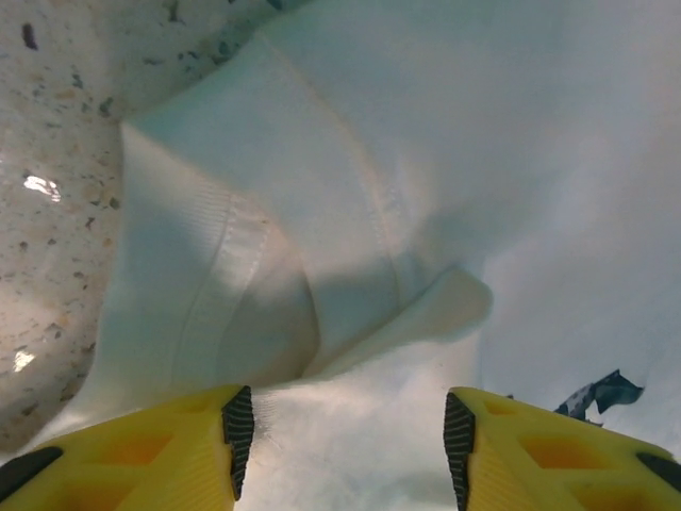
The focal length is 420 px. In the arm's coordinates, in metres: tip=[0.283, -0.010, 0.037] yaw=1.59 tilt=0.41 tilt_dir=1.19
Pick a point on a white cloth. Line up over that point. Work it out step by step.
White cloth: pixel (381, 146)
Going straight down, the gripper lands at: (316, 339)
Error right in the picture: about 0.019 m
Error up in the picture: about 0.049 m
Picture right, in the arm's axes = (cos(yaw), sin(yaw)) = (cos(1.59), sin(1.59)) = (-0.019, 1.000)
Picture up, in the arm's axes = (-sin(yaw), cos(yaw)) = (-1.000, -0.019)
Move = error right * picture right + error up * picture up = 0.019 * (-0.019, 1.000) + 0.049 * (-1.000, -0.019) = (-0.049, 0.018) m
Target = tip + move = (0.283, -0.010) + (-0.049, 0.018) = (0.234, 0.008) m
Length of the move = sqrt((-0.049)^2 + 0.018^2) = 0.052 m
Lined up to begin with (within 0.02 m)? 0.052 >= 0.02, so no
